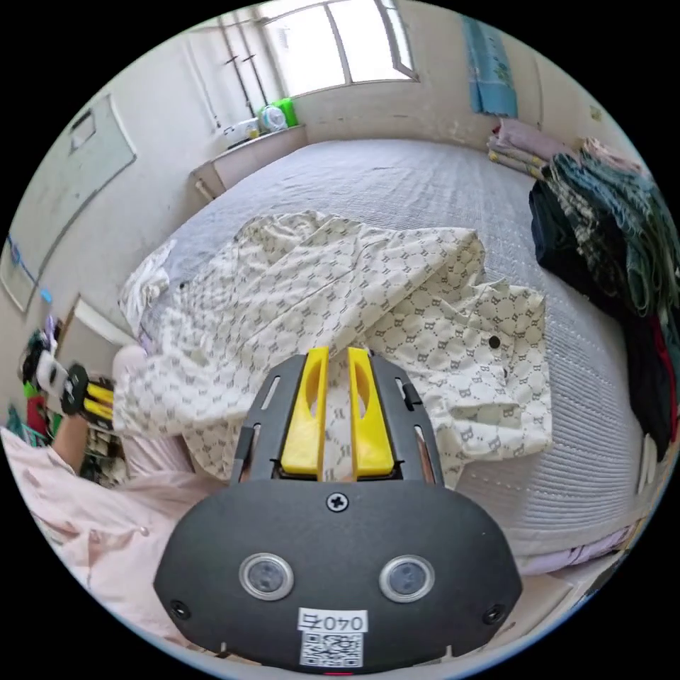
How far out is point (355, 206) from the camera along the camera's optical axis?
0.441 meters

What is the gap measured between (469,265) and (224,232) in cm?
69.5

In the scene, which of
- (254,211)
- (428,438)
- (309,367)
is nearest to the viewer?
(428,438)

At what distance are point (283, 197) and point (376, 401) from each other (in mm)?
763

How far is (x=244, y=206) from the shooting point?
618 mm

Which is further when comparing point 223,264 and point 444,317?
point 223,264

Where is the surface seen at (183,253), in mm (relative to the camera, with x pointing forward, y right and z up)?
(548, -582, 350)

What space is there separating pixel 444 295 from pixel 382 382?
20.9 cm

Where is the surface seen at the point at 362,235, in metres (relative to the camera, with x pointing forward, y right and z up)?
(0.300, 0.035, 0.188)

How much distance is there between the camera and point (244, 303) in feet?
0.978

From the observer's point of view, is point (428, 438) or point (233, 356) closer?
point (428, 438)

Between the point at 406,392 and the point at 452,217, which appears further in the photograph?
the point at 452,217

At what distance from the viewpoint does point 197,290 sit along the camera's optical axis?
14.65 inches

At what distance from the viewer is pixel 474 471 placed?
0.539 ft

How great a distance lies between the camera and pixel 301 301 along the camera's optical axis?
0.857 ft

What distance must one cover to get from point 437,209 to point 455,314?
369mm

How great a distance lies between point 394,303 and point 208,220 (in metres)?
0.937

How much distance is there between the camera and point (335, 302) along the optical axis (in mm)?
251

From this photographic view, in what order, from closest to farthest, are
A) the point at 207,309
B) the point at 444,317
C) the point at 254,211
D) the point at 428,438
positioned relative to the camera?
the point at 428,438 → the point at 444,317 → the point at 207,309 → the point at 254,211

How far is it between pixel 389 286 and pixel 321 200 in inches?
17.90

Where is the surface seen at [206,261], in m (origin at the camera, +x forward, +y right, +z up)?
(0.448, -0.373, 0.241)

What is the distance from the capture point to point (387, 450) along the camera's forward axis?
2.49 inches

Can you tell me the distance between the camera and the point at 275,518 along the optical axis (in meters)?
0.039
